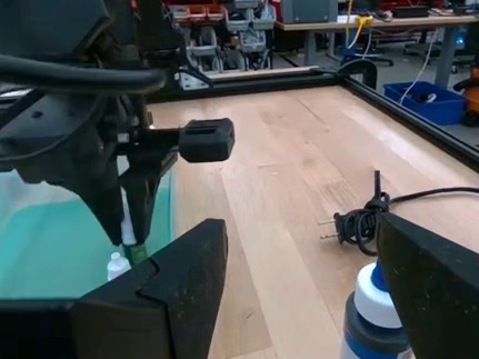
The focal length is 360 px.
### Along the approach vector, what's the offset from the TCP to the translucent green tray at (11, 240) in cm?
20.6 cm.

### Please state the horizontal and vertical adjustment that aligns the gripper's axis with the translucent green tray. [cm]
Left: 26.5 cm, down: 13.7 cm.

